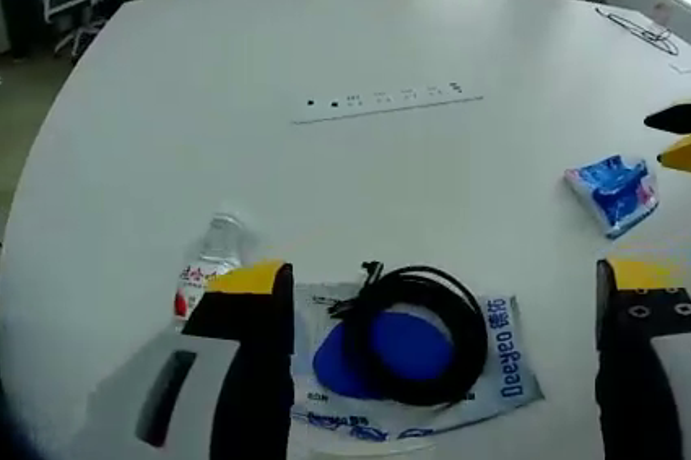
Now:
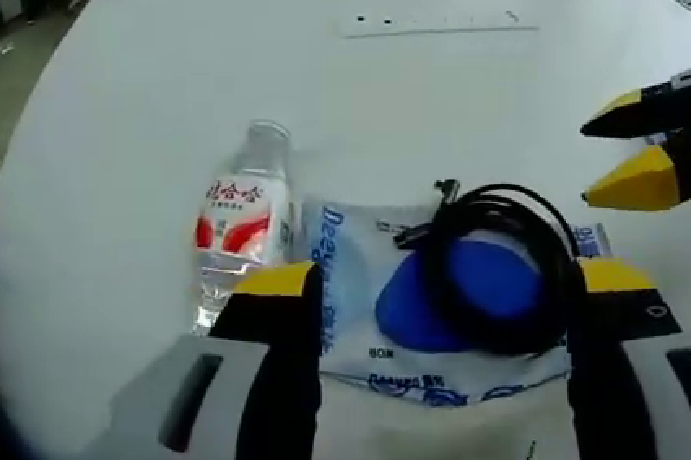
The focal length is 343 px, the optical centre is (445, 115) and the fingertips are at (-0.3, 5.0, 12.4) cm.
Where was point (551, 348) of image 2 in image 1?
[460, 401]
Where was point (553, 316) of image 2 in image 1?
[462, 377]
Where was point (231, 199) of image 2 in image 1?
[198, 280]
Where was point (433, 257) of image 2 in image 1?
[358, 327]
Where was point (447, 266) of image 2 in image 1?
[371, 334]
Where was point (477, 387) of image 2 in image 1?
[395, 427]
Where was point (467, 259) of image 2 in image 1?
[389, 328]
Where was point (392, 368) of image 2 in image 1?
[326, 408]
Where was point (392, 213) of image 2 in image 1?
[326, 289]
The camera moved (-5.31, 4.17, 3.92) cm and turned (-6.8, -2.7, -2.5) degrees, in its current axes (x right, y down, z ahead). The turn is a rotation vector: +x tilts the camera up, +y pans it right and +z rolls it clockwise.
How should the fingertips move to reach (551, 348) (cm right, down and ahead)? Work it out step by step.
Match in image 1: (460, 401)
Lens distortion: too large to triangulate
Estimated depth ≈ 16.7 cm
Right of the camera ≈ 6.5 cm
Down from the camera ≈ 14.3 cm
From the fingertips = (right, down, depth) - fingertips = (6.5, 14.3, 16.7) - (-0.3, 5.0, 12.4) = (6.8, 9.3, 4.3) cm
Between the fingers? no
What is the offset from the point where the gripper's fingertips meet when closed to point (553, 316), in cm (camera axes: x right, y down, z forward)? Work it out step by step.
Match in image 1: (462, 377)
Lens distortion: too large to triangulate
Estimated depth ≈ 18.0 cm
Right of the camera ≈ 6.8 cm
Down from the camera ≈ 12.6 cm
From the fingertips = (right, down, depth) - fingertips = (6.8, 12.6, 18.0) - (-0.3, 5.0, 12.4) = (7.1, 7.6, 5.6) cm
Between the fingers? no
